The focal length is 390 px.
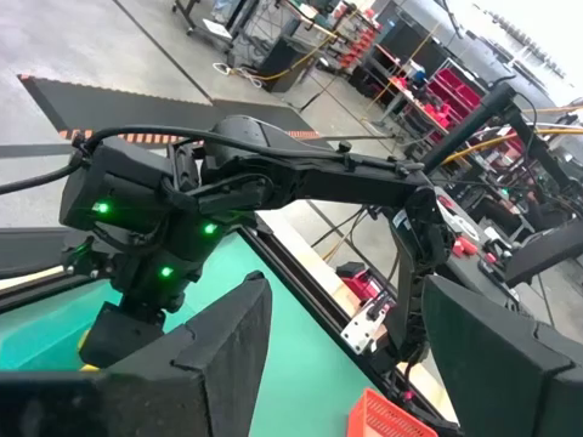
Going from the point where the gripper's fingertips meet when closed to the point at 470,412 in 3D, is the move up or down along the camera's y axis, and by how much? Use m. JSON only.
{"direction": "down", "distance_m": 0.020}

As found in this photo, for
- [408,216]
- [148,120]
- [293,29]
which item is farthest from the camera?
[293,29]

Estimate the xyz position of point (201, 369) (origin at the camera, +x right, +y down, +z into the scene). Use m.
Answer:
(-0.013, 0.022, 0.059)

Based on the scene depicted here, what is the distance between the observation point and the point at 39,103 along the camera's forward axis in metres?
2.06

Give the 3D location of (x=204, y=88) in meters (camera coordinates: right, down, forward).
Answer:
(-0.743, -1.123, 3.432)

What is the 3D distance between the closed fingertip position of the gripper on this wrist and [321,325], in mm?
648

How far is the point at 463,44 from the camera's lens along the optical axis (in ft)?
15.33

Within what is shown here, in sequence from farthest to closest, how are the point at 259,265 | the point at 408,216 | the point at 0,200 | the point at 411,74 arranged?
the point at 411,74
the point at 0,200
the point at 259,265
the point at 408,216

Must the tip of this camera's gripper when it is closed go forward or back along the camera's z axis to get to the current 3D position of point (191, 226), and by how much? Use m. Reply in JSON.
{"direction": "forward", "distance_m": 0.220}

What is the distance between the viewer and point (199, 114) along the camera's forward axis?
304.5cm

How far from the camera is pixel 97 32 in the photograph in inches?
118.11

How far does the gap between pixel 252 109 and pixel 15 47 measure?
6.104 feet

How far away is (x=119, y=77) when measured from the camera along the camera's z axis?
2.73 m

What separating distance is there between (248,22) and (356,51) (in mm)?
1670

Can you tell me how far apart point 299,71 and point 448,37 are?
193.8cm

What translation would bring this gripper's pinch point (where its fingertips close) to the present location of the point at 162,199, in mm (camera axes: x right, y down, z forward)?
(-116, -35, 201)

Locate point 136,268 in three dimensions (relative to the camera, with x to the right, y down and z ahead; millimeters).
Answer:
(-133, 44, 346)

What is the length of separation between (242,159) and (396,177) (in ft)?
0.55

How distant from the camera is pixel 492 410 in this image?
7.1 cm

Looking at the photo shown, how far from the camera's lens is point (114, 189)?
292mm

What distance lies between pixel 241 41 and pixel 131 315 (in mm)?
4720

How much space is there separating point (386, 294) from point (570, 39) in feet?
15.10

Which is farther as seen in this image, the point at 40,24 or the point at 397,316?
the point at 40,24

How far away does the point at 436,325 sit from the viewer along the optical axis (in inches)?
3.71

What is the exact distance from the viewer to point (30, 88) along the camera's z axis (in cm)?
211.4

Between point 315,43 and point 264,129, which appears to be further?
point 315,43
